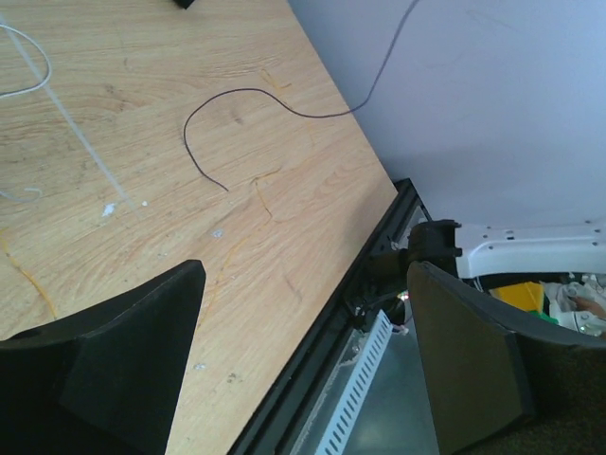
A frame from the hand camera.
### Is the distance from the camera to point (405,303) smaller than the distance from the camera to point (181,345)? (yes/no)
No

### What is the distance between the camera and point (64,315)? A rough figure will do.
290mm

### Which is closer to where the photo was taken from, point (415,308) or point (437,70)?
Point (415,308)

### Has point (502,298) got more than 1300mm of space between it and the camera? (yes/no)
No

